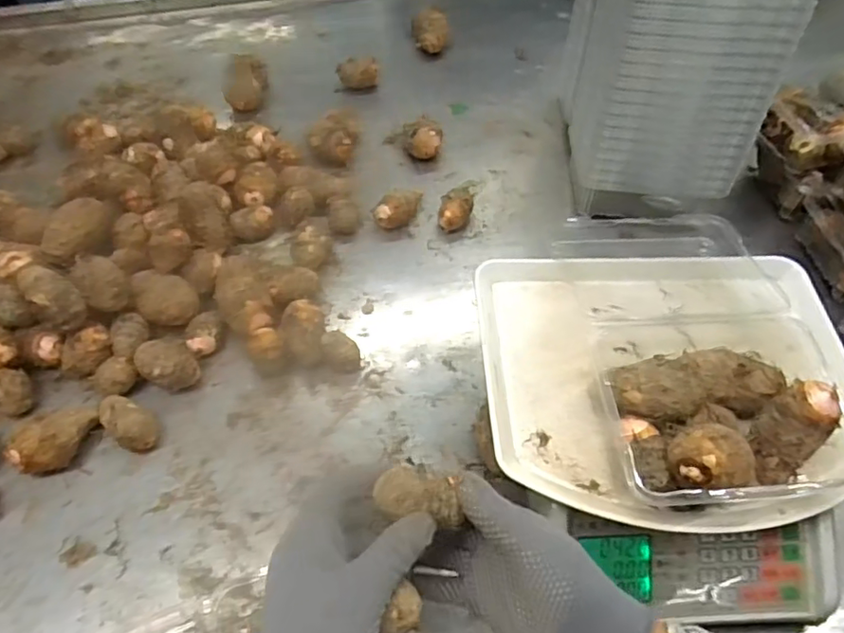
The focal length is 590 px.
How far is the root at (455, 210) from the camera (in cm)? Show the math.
Endpoints: (460, 186), (450, 234)
Real size ≈ 5.8 cm
Apparent size = √((460 − 450)² + (234 − 186)²) = 49 px
Distance from the camera = focal length × real size ÷ apparent size = 590 × 5.8 ÷ 49 = 69.8 cm
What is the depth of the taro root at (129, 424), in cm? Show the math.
Endpoints: (98, 407), (159, 441)
Real size ≈ 6.4 cm
Apparent size = √((159 − 98)² + (441 − 407)²) = 70 px
Distance from the camera = focal length × real size ÷ apparent size = 590 × 6.4 ÷ 70 = 53.9 cm
